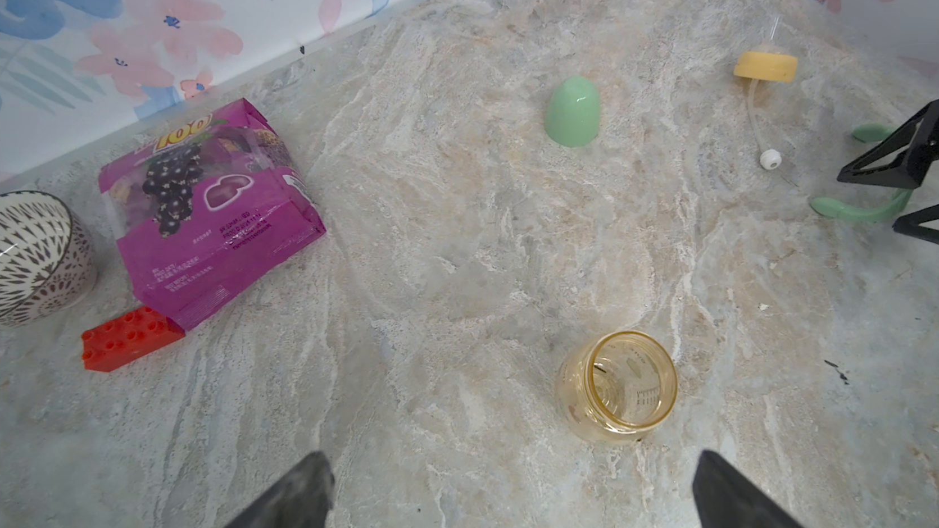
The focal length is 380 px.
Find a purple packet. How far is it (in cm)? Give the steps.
Pixel: (213, 214)
Endpoints: (166, 135), (244, 288)
Size in the image = √((244 - 166)² + (288 - 135)²) = 172 px
Actual size ≈ 14.4 cm
Distance from the camera = focal length · actual size / size in the image = 380 · 14.4 / 172 = 31.8 cm
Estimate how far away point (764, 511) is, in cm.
7.2
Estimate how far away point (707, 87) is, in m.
0.444
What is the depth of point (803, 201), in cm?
38.5
